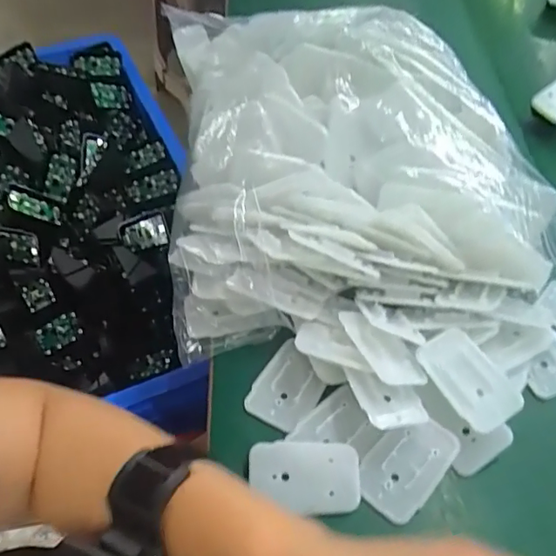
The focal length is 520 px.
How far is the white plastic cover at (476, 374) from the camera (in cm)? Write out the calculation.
Edge pixels: (433, 337), (505, 423)
Physical size ≈ 7.3 cm
Apparent size = √((505 − 433)² + (423 − 337)²) = 112 px
Distance from the camera = focal length × physical size / apparent size = 520 × 7.3 / 112 = 33.9 cm
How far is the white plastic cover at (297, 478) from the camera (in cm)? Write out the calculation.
Edge pixels: (248, 478), (359, 478)
Physical size ≈ 7.1 cm
Apparent size = 359 − 248 = 111 px
Distance from the camera = focal length × physical size / apparent size = 520 × 7.1 / 111 = 33.3 cm
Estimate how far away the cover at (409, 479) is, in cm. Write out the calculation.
Edge pixels: (439, 424), (374, 509)
Physical size ≈ 6.8 cm
Apparent size = √((439 − 374)² + (509 − 424)²) = 107 px
Distance from the camera = focal length × physical size / apparent size = 520 × 6.8 / 107 = 33.0 cm
